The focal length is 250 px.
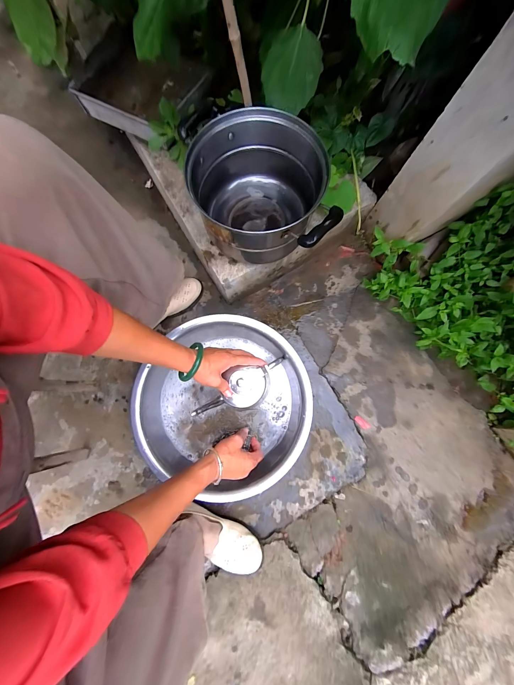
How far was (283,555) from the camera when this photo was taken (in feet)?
1.89

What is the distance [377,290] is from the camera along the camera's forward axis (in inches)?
25.92

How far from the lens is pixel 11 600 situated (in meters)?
0.22

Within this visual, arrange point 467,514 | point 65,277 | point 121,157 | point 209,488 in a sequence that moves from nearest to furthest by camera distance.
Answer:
point 65,277 < point 209,488 < point 467,514 < point 121,157

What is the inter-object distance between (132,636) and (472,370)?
834 mm

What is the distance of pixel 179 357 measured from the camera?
0.42 metres

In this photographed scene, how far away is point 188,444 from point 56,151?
55.9 centimetres

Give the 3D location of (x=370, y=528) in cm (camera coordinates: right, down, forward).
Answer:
(26.6, 43.8, 59.7)

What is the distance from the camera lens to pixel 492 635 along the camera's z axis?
53.5cm

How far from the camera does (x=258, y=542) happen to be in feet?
1.86

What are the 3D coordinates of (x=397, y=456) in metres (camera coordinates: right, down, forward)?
(0.345, 0.280, 0.623)

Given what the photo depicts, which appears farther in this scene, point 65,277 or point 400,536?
point 400,536

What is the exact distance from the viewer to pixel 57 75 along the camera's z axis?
82.5 centimetres

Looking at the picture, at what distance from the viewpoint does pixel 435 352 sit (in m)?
0.67

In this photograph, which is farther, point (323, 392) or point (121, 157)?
point (121, 157)

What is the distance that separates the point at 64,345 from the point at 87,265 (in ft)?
0.42

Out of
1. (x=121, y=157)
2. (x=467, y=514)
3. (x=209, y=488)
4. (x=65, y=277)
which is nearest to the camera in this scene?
(x=65, y=277)

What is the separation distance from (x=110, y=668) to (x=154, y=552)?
171 millimetres

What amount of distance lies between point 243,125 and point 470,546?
102.6 cm

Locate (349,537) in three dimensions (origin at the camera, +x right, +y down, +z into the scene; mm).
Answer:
(216, 458, 595)

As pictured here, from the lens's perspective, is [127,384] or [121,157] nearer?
[127,384]

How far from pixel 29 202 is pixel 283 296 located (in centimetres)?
53.2

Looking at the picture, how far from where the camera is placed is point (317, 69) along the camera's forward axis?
485mm
